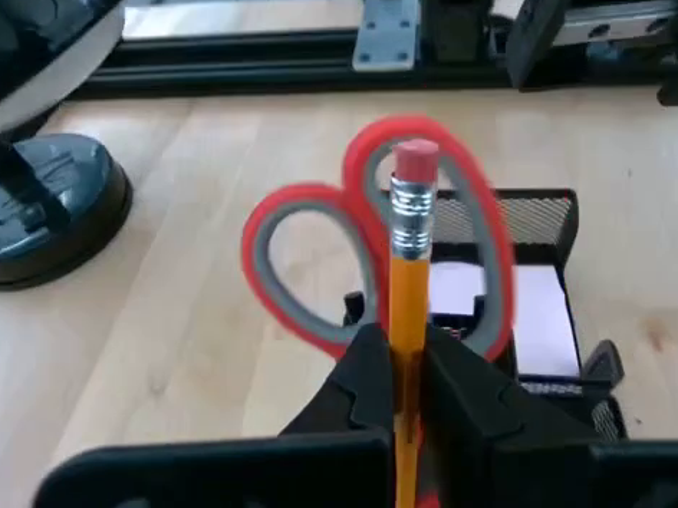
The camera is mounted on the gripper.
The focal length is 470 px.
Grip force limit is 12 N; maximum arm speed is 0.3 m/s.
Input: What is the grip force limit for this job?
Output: 12 N
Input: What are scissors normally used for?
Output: Cutting paper and similar materials
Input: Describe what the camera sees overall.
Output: A gripper's black fingers reach into view above a light wooden tabletop, with a pencil held upright and a pair of scissors with red and grey handles right behind it. A black mesh organizer holding white paper sits further back on the right. The round base of a dark object is on the left, and black rails with metal parts run along the top.
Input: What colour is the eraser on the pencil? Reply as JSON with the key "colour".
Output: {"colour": "pink"}
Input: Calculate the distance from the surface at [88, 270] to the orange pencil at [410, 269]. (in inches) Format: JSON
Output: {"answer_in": 11.3}
